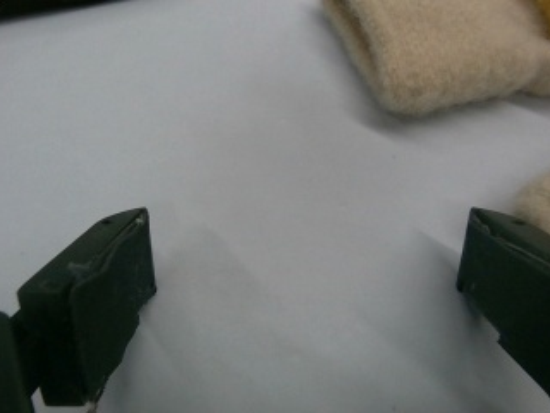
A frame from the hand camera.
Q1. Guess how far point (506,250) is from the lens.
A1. 7.3 centimetres

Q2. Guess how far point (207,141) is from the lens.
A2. 13.0 centimetres

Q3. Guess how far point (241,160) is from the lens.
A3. 12.7 centimetres

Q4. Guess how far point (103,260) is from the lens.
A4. 7.1 centimetres

